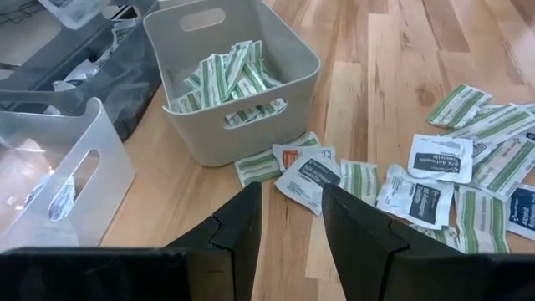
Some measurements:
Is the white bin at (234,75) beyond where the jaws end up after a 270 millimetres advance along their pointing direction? no
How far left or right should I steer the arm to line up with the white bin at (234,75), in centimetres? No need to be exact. It comes to 5 centimetres left.
